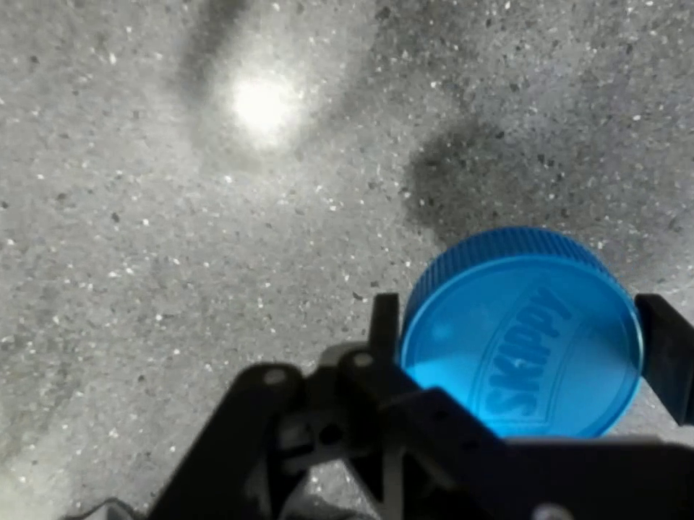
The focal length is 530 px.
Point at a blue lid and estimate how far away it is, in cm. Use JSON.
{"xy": [521, 347], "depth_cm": 14.8}
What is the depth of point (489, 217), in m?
0.214
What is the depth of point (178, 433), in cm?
25.9
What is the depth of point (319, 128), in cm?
19.9
